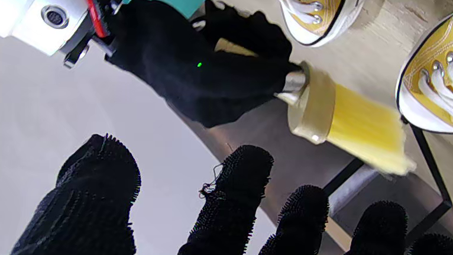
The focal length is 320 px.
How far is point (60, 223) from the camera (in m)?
0.064
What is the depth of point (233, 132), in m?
0.630
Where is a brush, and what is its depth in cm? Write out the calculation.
Position in the image: (349, 120)
Edges: (283, 89), (404, 152)
Apparent size = √((404 - 283)² + (152 - 89)²) = 136 px
Physical size ≈ 9.1 cm
Distance = focal length · physical size / apparent size = 320 · 9.1 / 136 = 21.4 cm
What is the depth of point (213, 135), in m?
0.642
